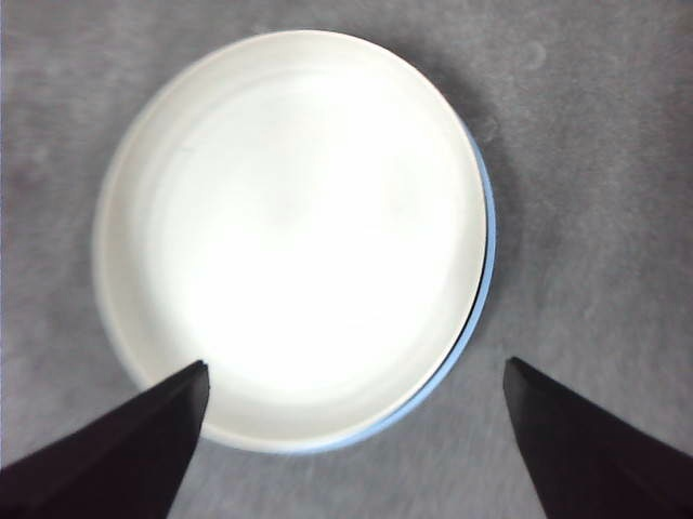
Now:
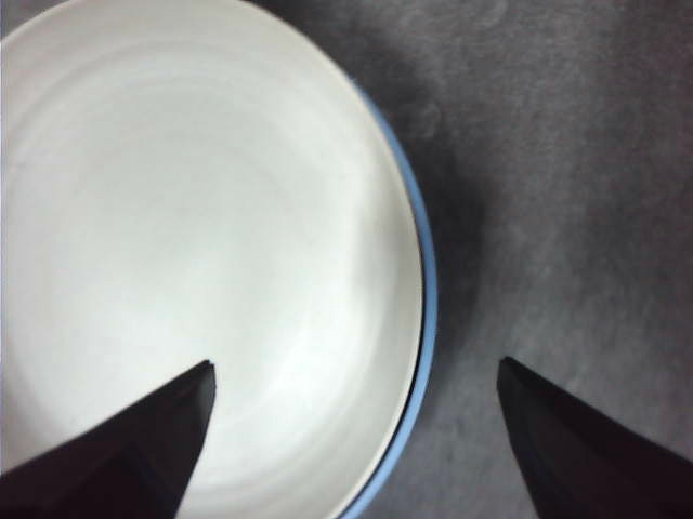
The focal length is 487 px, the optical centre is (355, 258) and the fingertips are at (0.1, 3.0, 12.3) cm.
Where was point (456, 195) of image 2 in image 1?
[507, 180]
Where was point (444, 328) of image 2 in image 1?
[495, 274]
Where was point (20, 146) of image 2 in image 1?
[190, 137]
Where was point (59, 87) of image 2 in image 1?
[226, 96]
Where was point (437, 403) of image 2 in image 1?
[488, 328]
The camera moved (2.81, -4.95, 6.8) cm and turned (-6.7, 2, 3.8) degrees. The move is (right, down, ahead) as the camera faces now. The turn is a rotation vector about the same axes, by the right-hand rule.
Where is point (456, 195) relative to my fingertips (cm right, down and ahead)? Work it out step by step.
Match in image 1: (507, 180)
Lens distortion: small
With the camera's turn undone = (507, 180) rotated by (6.7, -2, -3.8) degrees = (485, 112)
Disparity in y = 112 - 195 = -83 px
Pixels from centre = 112 - 258 = -146 px
Depth = (focal length * move down - pixels from centre * move ahead) / disparity = (487 * (-4.95) - (-146) * 6.8) / (-83) = (-2410.65 - (-992.8)) / (-83) = -1417.85 / (-83) = 17.1 cm
Right of the camera = (x - centre x) * depth / focal length = (456 - 355) * 17.1 / 487 = 3.5 cm
Down from the camera = (y - centre y) * depth / focal length = (195 - 258) * 17.1 / 487 = -2.2 cm
Offset = (right, down, depth) - fingertips = (3.5, -2.2, 17.1) - (0.1, 3.0, 12.3) = (3.4, -5.2, 4.8) cm
Between the fingers? no
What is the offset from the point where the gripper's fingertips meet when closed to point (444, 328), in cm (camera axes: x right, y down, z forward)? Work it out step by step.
Match in image 1: (495, 274)
Lens distortion: small
With the camera's turn undone = (495, 274) rotated by (6.7, -2, -3.8) degrees = (476, 208)
Disparity in y = 208 - 328 = -120 px
Pixels from centre = 208 - 258 = -50 px
Depth = (focal length * move down - pixels from centre * move ahead) / disparity = (487 * (-4.95) - (-50) * 6.8) / (-120) = (-2410.65 - (-340)) / (-120) = -2070.65 / (-120) = 17.3 cm
Right of the camera = (x - centre x) * depth / focal length = (444 - 355) * 17.3 / 487 = 3.2 cm
Down from the camera = (y - centre y) * depth / focal length = (328 - 258) * 17.3 / 487 = 2.5 cm
Offset = (right, down, depth) - fingertips = (3.2, 2.5, 17.3) - (0.1, 3.0, 12.3) = (3.1, -0.5, 5.0) cm
Between the fingers? no
